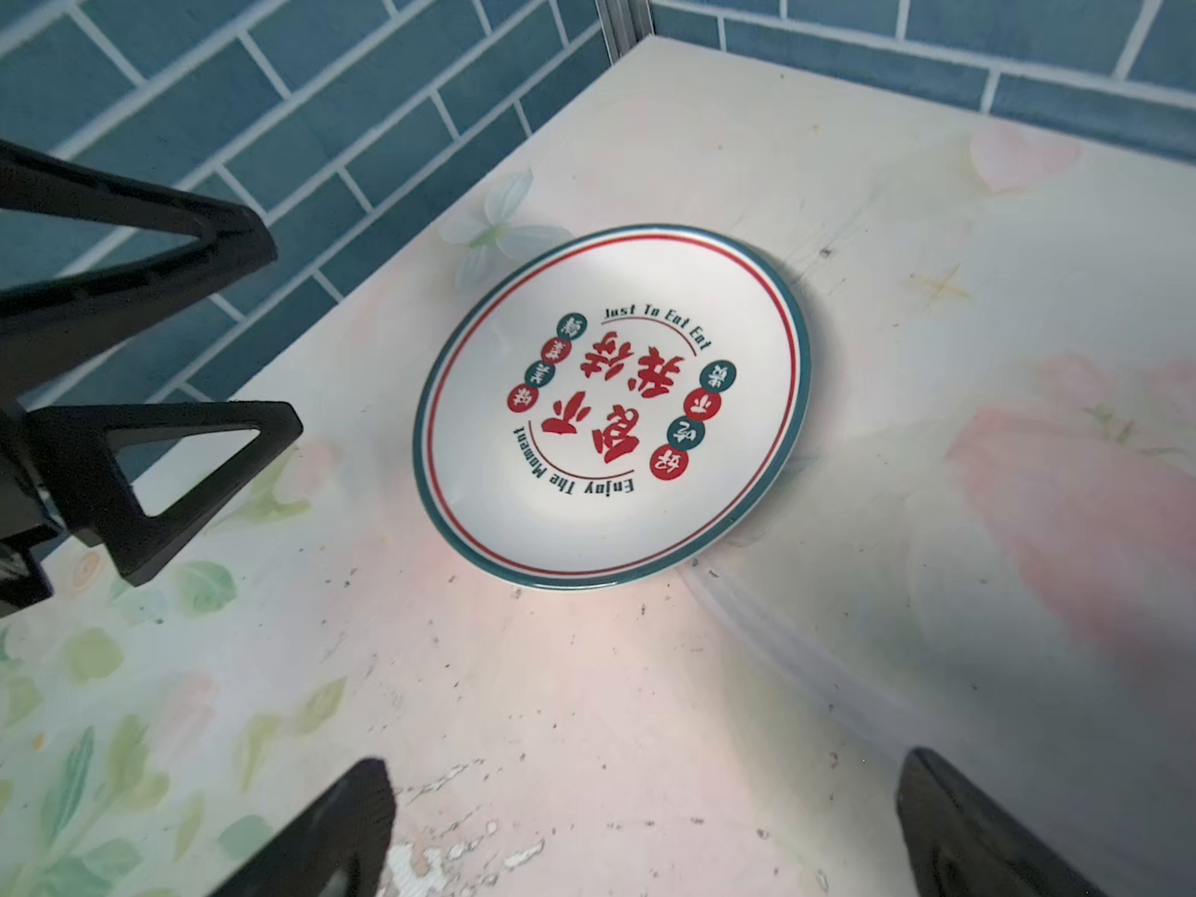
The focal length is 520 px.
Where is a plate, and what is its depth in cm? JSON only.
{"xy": [617, 389], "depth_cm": 27.1}
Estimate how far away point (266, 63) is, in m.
0.332
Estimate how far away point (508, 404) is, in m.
0.283
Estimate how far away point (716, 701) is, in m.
0.201
